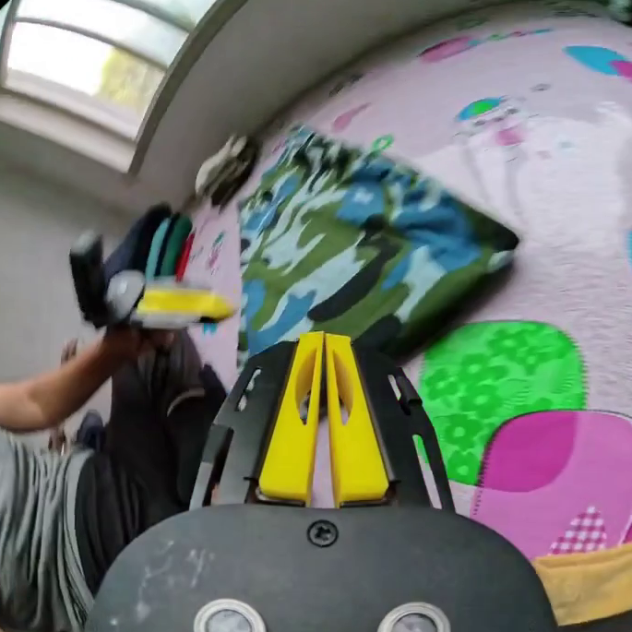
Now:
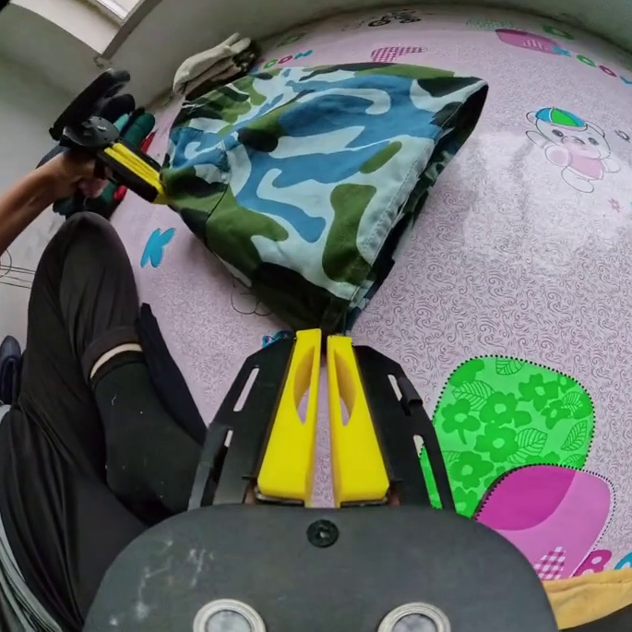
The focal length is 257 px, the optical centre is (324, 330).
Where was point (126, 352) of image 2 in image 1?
[192, 397]
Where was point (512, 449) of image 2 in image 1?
[497, 403]
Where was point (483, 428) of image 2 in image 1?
[464, 389]
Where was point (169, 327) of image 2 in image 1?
[225, 375]
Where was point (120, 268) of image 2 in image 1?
[183, 338]
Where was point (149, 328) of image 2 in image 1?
[210, 378]
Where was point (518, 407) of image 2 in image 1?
[491, 363]
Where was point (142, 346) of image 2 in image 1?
[205, 390]
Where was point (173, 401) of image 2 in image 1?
hidden
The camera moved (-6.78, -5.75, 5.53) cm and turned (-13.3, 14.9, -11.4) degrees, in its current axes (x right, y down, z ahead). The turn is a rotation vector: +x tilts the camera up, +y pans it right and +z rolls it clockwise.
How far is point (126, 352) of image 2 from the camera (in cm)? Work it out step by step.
Match in image 1: (192, 397)
Lens distortion: too large to triangulate
Depth: about 28.2 cm
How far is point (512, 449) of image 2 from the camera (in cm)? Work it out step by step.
Match in image 1: (497, 403)
Lens distortion: too large to triangulate
Depth: about 15.3 cm
